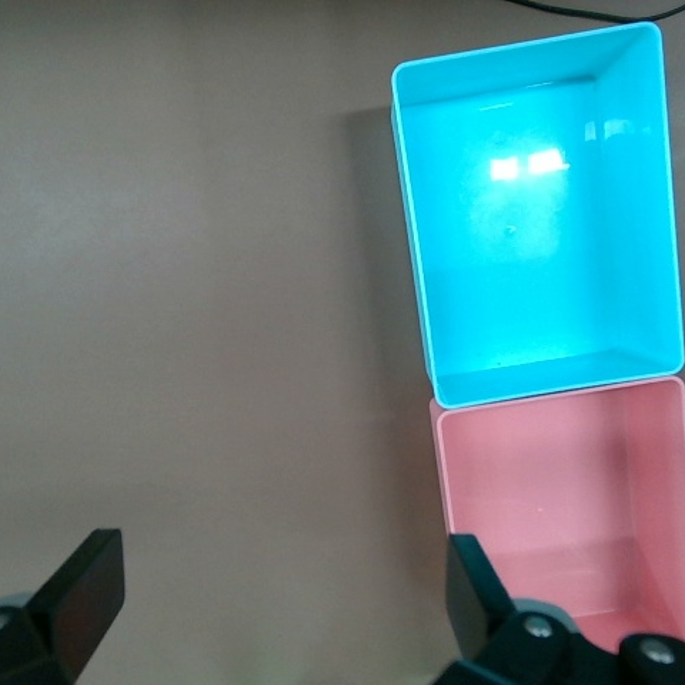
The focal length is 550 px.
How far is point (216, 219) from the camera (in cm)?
60.8
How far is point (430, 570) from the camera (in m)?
0.66
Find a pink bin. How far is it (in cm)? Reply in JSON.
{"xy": [568, 484], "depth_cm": 64.3}
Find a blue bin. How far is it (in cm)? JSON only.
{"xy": [533, 143], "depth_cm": 59.5}
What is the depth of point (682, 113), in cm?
58.8
